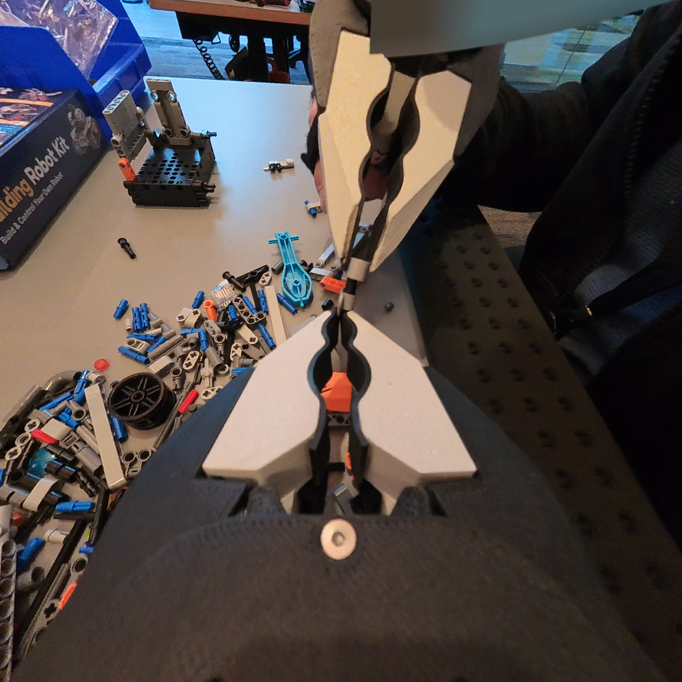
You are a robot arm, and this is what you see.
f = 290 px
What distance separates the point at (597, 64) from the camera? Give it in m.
It's about 0.246 meters away.
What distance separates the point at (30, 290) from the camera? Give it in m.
It's about 0.230 meters away.
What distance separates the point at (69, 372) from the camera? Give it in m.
It's about 0.187 meters away.
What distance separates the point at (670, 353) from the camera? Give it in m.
It's about 0.162 meters away.
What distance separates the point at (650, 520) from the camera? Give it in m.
It's about 0.150 meters away.
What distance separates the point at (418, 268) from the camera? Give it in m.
It's about 0.253 meters away.
